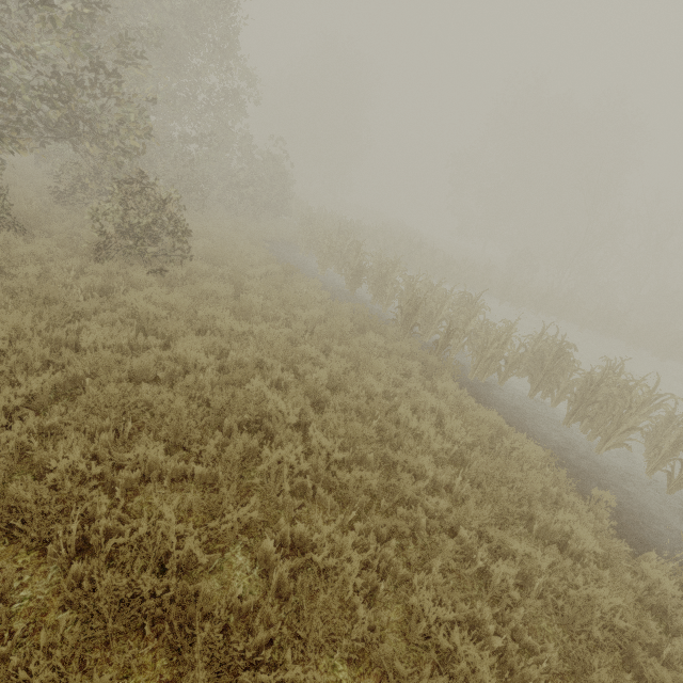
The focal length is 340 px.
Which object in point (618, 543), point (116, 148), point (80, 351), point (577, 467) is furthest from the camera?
point (116, 148)

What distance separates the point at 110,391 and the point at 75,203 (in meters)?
11.7

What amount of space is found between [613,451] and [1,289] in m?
13.5

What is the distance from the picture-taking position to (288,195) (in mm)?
22438

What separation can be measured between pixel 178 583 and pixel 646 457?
10.4m

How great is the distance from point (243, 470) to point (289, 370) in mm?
2288

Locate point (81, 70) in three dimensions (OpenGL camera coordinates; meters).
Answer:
(-5.59, 5.82, -7.35)

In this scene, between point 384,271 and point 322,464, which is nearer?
point 322,464

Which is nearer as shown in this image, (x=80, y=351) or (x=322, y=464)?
(x=322, y=464)

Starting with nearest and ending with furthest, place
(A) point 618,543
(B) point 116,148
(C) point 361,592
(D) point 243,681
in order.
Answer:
(D) point 243,681, (C) point 361,592, (A) point 618,543, (B) point 116,148

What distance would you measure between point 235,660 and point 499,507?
12.6 feet

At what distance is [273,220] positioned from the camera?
20297mm

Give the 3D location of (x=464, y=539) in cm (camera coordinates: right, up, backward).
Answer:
(159, -255, -440)

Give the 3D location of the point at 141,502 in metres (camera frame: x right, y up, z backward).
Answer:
(-2.24, -1.80, -3.82)

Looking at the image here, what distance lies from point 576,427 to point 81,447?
10.4 m

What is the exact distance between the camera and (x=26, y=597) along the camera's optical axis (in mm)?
2846

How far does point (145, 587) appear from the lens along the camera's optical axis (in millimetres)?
2713

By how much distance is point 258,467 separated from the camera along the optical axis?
13.0 ft

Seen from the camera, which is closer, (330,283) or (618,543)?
(618,543)

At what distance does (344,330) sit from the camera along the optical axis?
8.93m

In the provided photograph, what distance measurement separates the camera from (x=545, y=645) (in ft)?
11.7

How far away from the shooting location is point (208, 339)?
650 cm

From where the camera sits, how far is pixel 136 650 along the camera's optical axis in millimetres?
2689
